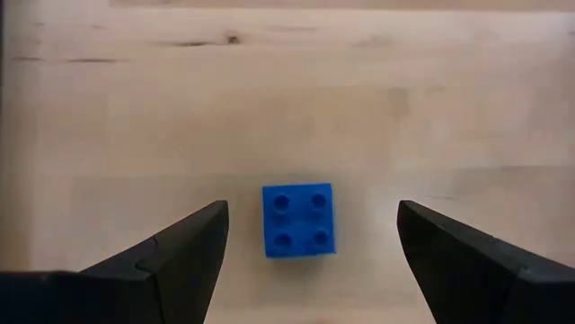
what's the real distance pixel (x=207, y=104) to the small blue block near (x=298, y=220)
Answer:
I get 7.6 centimetres.
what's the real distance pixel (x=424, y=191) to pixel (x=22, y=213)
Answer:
I get 20.4 centimetres.
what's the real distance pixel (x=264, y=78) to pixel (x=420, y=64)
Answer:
I get 8.5 centimetres.
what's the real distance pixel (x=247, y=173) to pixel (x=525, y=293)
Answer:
I get 11.7 centimetres.
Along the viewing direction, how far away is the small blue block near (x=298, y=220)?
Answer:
Close to 12.6 centimetres.
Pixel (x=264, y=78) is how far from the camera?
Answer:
Estimated at 15.3 centimetres.
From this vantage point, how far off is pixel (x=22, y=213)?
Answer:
Depth: 14.2 centimetres.
